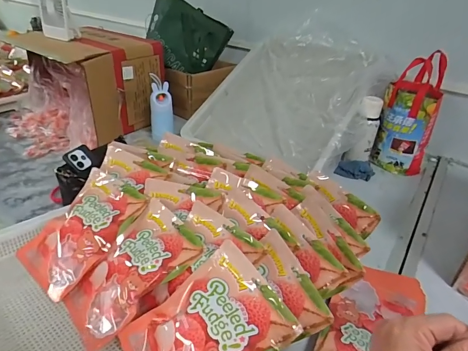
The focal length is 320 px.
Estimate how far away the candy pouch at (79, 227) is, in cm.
58.5
